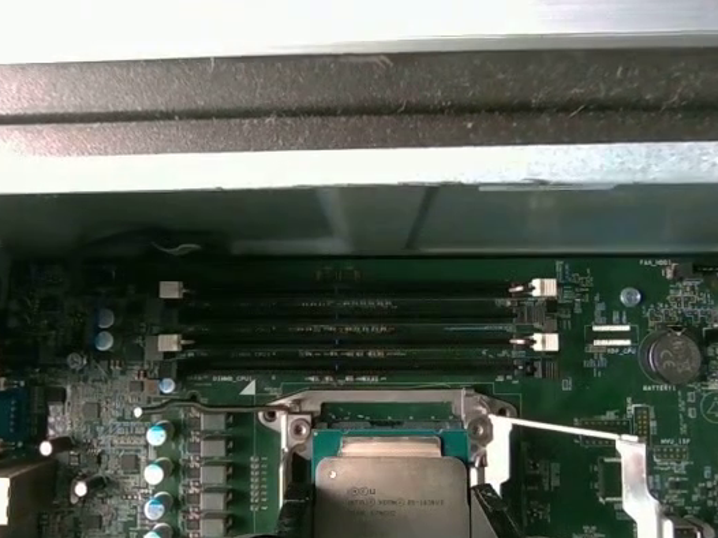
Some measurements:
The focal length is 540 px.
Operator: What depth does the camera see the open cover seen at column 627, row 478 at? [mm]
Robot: It's about 162 millimetres away.
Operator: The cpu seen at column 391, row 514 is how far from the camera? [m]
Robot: I'd say 0.143 metres.
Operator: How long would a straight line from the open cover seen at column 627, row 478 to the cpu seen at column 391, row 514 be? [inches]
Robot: Straight line: 3.0 inches.
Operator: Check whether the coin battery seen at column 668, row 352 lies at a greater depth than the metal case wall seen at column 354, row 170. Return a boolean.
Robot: true
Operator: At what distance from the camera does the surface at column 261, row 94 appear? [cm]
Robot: Around 7.5 centimetres.
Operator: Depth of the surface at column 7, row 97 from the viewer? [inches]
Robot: Depth: 3.0 inches.
